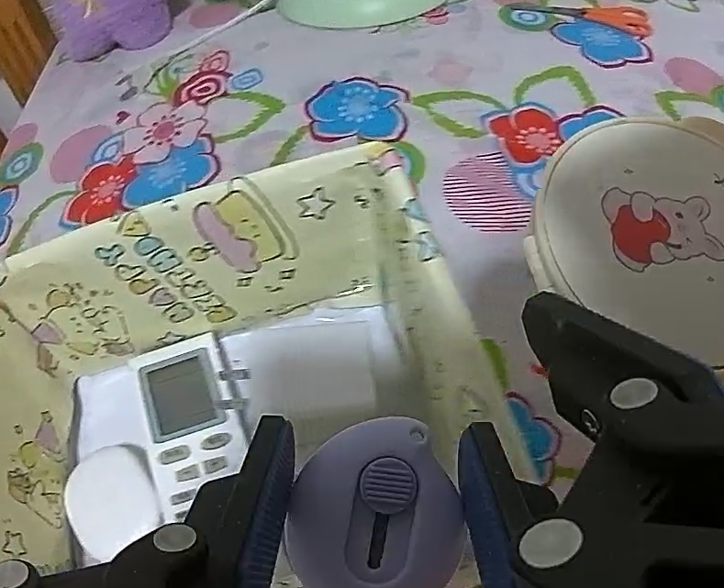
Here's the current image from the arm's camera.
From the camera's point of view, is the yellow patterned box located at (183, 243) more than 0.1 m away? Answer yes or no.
yes

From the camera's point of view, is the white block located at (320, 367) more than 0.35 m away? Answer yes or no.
no

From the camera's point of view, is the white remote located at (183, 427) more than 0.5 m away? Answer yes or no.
no

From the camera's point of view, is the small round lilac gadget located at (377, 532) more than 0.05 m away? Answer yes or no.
yes

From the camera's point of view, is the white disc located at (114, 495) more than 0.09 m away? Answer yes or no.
yes

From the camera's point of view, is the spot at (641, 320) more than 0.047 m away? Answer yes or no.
yes

